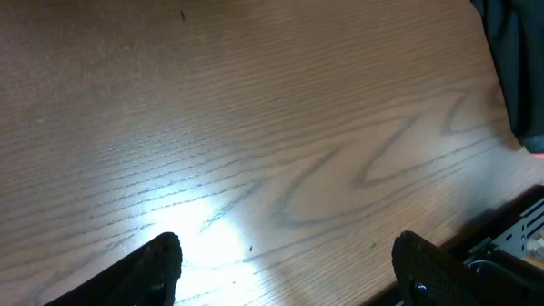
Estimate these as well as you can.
What planar move lines the claw up with the black fabric at <526, 6>, no forward motion in m? Answer in a sentence.
Answer: Correction is 0.284 meters right and 0.064 meters up.
What forward advance puts the fingertips level with the black fabric at <526, 6> in m? Tell me briefly.
Answer: Estimated 0.315 meters.
